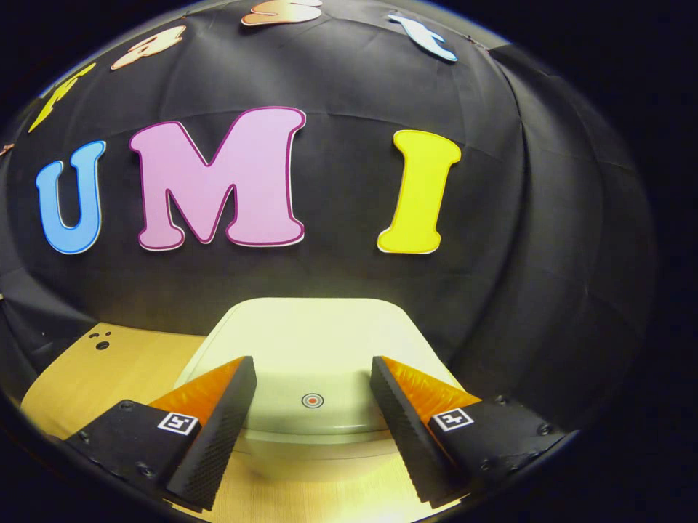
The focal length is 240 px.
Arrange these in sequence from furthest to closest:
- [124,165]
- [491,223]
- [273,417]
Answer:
[491,223] → [124,165] → [273,417]

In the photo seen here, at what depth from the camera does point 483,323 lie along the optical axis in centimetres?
65.7

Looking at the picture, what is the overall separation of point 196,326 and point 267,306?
409 millimetres

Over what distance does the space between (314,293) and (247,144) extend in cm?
37.6

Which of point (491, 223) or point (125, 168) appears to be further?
point (491, 223)

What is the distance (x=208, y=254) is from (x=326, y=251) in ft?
0.80

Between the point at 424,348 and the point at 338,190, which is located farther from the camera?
the point at 338,190

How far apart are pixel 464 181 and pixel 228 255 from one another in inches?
21.73

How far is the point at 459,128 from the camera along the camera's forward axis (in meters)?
0.41

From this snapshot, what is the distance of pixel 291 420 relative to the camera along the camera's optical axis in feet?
0.36

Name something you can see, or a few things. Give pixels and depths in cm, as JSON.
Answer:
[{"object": "lid", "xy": [309, 341], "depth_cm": 20.0}]

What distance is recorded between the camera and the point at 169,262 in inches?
15.55

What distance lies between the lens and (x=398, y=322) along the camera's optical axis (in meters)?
0.25

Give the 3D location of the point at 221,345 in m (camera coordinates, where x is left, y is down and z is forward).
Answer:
(0.112, 0.086, 0.175)

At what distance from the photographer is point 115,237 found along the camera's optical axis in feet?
1.05

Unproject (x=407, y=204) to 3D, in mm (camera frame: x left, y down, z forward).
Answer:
(-125, -133, 466)

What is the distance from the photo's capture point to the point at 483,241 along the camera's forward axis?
1.839ft

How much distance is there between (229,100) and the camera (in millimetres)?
288
